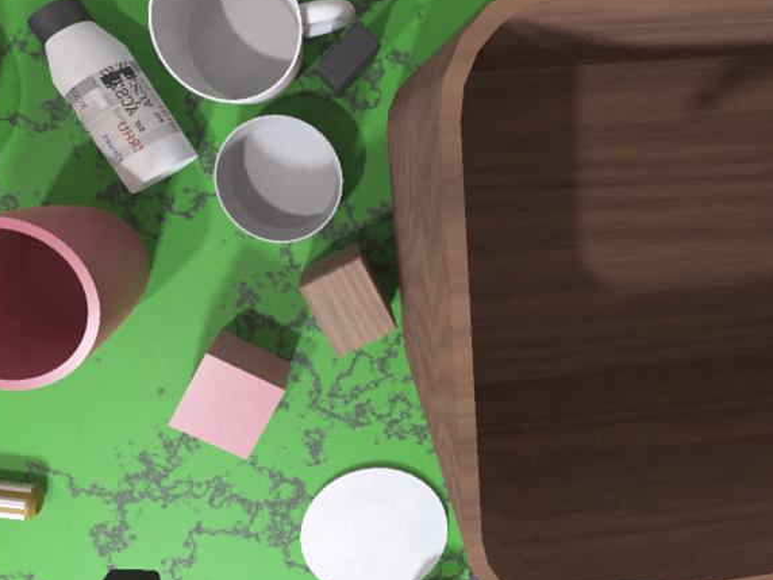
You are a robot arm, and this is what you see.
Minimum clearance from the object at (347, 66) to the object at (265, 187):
2.3 cm
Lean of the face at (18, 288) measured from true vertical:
5 deg
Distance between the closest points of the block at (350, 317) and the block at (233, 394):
3.8 cm
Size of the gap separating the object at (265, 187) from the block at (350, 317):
2.0 cm
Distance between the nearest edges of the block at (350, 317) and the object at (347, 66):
8.7 cm
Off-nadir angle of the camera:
13 deg
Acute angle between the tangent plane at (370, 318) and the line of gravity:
90 deg
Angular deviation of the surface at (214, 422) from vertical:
90 deg
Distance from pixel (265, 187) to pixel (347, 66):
10.5 cm
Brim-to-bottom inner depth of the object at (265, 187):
3.3 cm
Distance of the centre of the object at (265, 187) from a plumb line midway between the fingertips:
8.2 cm
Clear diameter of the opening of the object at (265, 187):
6.8 cm
